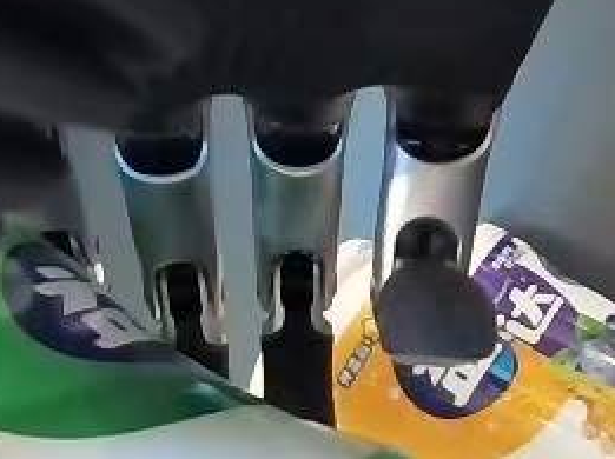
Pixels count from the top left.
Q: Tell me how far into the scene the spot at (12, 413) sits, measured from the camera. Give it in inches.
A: 3.3
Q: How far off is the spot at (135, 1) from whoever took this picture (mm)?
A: 65
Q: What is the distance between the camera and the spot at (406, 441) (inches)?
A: 7.8
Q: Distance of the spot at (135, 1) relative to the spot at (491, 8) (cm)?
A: 3.3
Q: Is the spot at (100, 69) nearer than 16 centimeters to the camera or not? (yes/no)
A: Yes
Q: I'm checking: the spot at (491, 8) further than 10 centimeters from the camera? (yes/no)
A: No
